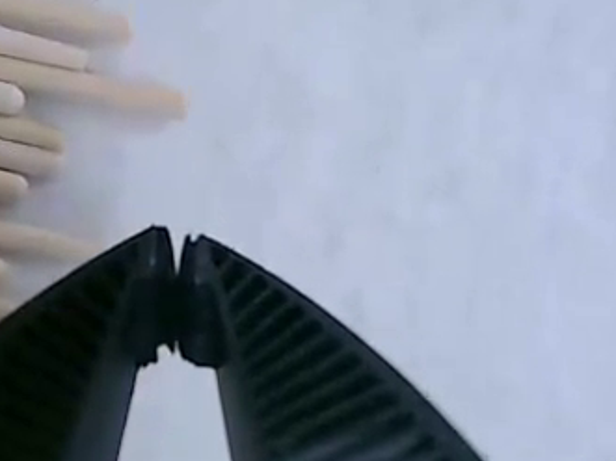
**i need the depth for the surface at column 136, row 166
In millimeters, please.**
164 millimeters

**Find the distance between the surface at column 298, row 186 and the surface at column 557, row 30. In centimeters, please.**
7.3 centimeters

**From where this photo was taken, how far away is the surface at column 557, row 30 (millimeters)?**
194 millimeters

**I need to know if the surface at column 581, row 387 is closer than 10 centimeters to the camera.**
no

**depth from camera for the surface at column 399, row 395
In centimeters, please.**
10.2 centimeters

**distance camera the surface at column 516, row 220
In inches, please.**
7.3 inches

